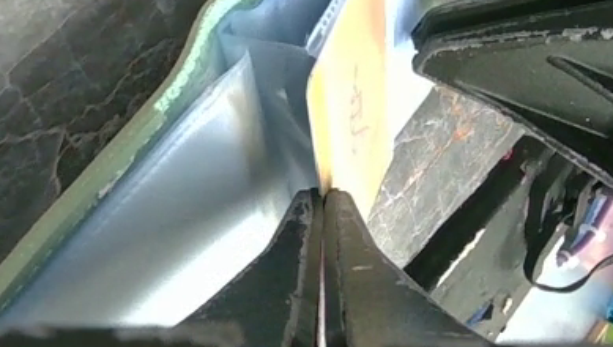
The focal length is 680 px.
The surface at column 26, row 145 lies at a distance from the surface at column 593, row 30 of about 13.2 centimetres.
The surface at column 237, row 5 lies at a distance from the surface at column 89, row 186 of about 4.6 centimetres.
The surface at column 401, row 205 lies at a distance from the surface at column 498, row 65 of about 8.0 centimetres.
The camera depth at the surface at column 401, row 205 is 24.8 centimetres.
By my estimate, the surface at column 237, row 5 is 13.8 centimetres from the camera.
Relative to the camera, the surface at column 498, row 65 sits at a depth of 18.2 centimetres.
From the lens, the surface at column 26, row 145 is about 11.9 centimetres away.
